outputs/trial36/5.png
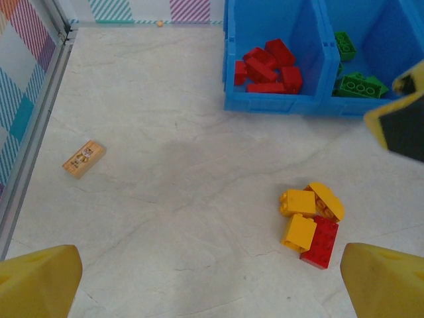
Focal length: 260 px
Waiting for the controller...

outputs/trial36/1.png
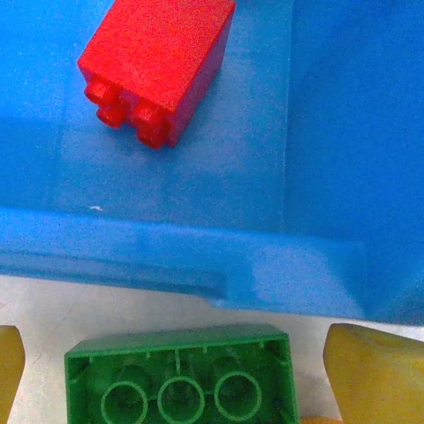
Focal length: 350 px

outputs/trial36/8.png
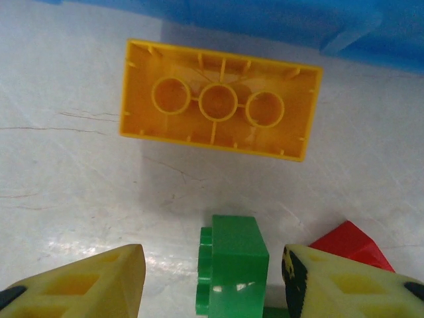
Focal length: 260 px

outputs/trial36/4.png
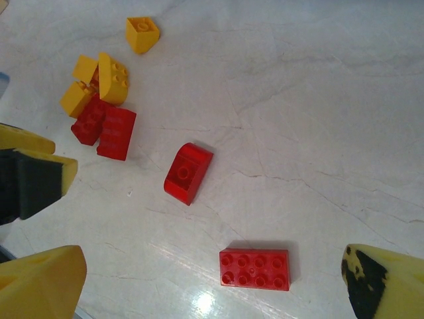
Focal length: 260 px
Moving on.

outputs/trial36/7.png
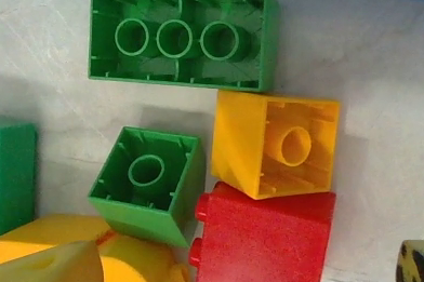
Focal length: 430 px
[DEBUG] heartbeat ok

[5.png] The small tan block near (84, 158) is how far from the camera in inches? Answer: 15.8 inches
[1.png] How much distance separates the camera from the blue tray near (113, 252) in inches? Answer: 2.7 inches
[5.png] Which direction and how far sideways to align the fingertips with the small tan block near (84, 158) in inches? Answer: left by 7.6 inches
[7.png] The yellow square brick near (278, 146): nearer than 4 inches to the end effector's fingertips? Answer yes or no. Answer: yes
